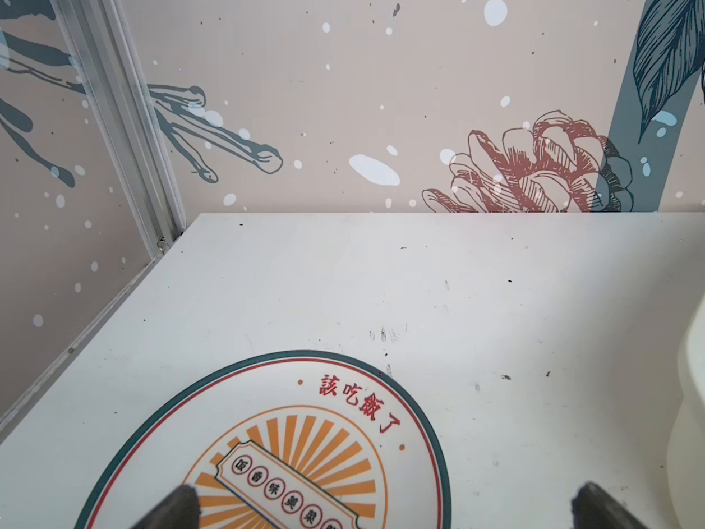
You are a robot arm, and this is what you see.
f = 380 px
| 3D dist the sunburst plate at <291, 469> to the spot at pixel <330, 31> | 390 millimetres |
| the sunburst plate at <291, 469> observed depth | 214 millimetres |
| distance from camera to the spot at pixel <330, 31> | 412 millimetres |
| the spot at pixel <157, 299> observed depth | 360 millimetres |
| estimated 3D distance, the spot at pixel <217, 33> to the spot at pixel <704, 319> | 470 millimetres |
